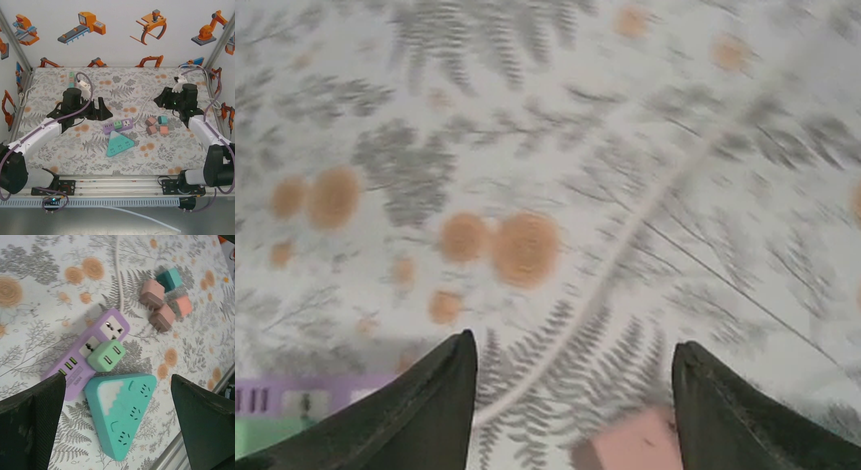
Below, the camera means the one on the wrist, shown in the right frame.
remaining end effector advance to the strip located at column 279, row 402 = 8.8 cm.
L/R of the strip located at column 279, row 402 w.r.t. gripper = Left.
